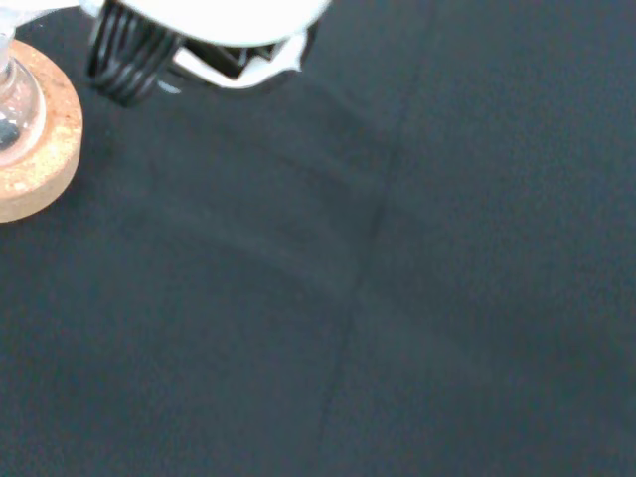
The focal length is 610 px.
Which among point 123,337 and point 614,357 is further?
point 614,357

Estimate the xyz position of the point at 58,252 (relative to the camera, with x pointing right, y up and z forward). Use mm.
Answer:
(-117, -6, 273)

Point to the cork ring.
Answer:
[35,159]

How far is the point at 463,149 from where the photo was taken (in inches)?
15.60

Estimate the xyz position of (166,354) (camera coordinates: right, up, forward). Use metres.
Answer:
(-0.070, -0.053, 0.278)

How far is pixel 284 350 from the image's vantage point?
0.990 feet

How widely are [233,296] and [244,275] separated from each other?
1.3 cm

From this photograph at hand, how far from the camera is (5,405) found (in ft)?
0.808

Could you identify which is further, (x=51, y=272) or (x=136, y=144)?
(x=136, y=144)

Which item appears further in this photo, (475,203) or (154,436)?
(475,203)

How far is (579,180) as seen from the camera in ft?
1.417

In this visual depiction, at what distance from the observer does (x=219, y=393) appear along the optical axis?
0.926 feet

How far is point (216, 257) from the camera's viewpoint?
303 millimetres

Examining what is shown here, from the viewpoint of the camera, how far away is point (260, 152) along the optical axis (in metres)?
0.333

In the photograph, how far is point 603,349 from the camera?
1.277 ft

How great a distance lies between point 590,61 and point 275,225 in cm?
31.5

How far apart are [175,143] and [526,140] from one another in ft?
0.800

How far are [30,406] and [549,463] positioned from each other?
270mm
